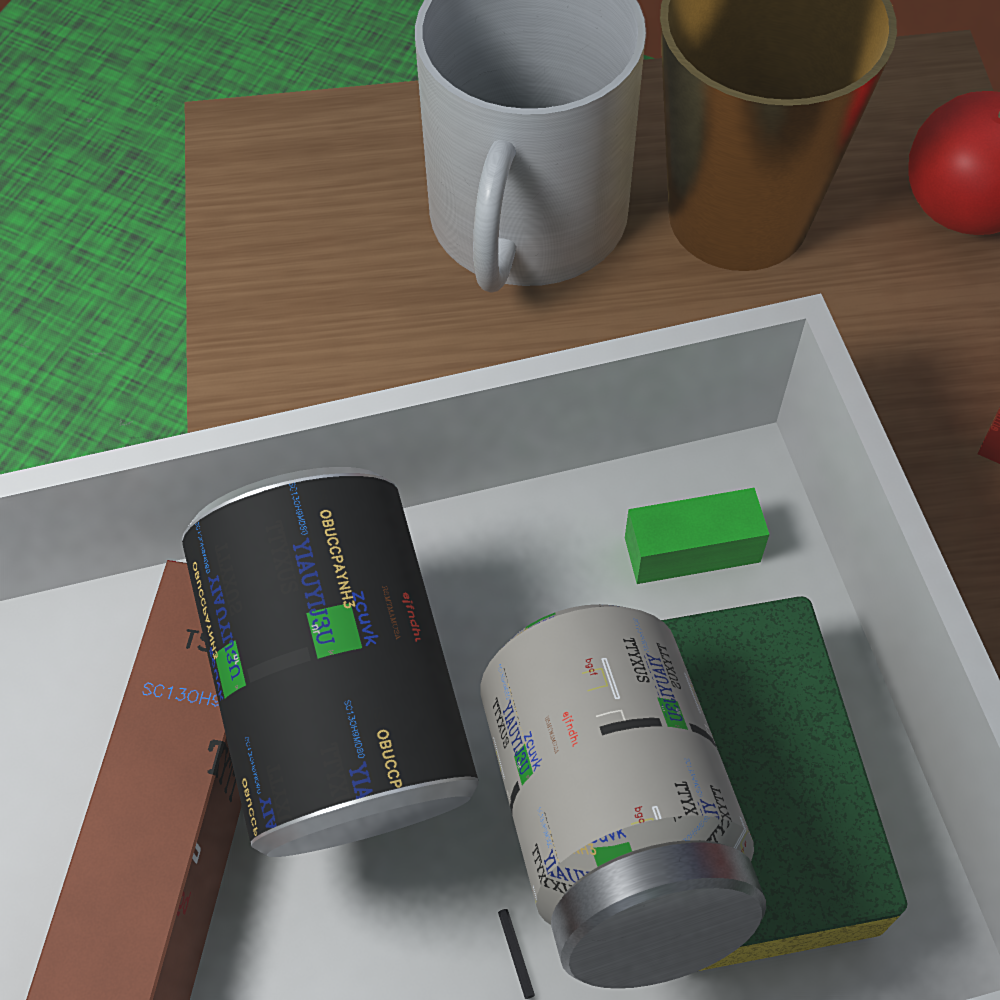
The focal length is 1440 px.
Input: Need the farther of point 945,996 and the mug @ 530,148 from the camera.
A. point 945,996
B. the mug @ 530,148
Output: B
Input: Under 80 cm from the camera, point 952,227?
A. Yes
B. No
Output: A
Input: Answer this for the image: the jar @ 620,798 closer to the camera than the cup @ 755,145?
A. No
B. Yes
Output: B
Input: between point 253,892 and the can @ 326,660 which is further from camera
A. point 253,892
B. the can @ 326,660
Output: A
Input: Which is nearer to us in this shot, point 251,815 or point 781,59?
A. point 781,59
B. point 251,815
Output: B
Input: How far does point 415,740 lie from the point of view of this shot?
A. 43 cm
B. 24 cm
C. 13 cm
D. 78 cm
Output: A
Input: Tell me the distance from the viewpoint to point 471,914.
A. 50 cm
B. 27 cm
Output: A
